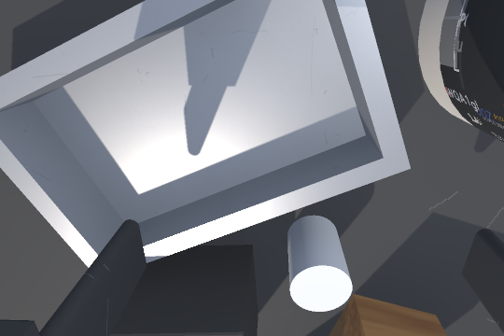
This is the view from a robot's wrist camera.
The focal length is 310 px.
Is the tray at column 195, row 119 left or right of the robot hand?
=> left
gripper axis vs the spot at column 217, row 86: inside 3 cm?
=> no
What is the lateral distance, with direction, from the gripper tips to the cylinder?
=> 0.5 cm to the right
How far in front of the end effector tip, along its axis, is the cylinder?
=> 0.6 cm
